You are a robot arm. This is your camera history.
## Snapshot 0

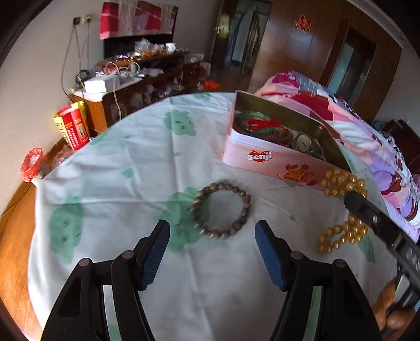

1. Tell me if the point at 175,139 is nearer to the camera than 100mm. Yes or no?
No.
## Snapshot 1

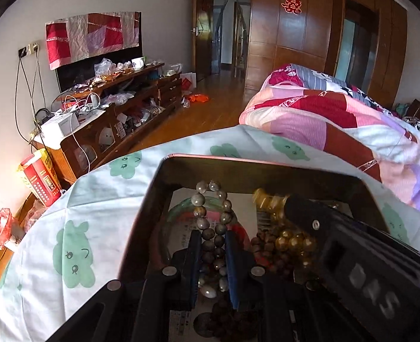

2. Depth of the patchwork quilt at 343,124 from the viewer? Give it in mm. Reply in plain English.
From where the picture was taken, the patchwork quilt at 343,124 is about 491mm away.
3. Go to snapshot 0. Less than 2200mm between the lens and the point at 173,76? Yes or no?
Yes.
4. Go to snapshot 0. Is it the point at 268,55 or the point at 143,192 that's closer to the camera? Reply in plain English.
When the point at 268,55 and the point at 143,192 are compared by distance to the camera, the closer is the point at 143,192.
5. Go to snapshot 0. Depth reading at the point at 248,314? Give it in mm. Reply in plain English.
Along the camera's viewing axis, the point at 248,314 is 95mm out.
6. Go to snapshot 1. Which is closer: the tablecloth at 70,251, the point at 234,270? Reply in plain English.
Between the tablecloth at 70,251 and the point at 234,270, the one closer to the camera is the point at 234,270.
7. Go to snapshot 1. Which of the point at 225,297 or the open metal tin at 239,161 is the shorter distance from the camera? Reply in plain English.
Checking the point at 225,297 against the open metal tin at 239,161, the one with less depth is the point at 225,297.
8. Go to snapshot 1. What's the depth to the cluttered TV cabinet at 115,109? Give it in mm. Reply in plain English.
Seen from the camera, the cluttered TV cabinet at 115,109 lies at a depth of 1027mm.
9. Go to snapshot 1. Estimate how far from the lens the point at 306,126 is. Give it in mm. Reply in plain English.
Along the camera's viewing axis, the point at 306,126 is 396mm out.
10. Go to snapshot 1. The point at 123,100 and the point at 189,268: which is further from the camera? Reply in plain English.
Comparing the point at 123,100 with the point at 189,268, the object at greater depth is the point at 123,100.
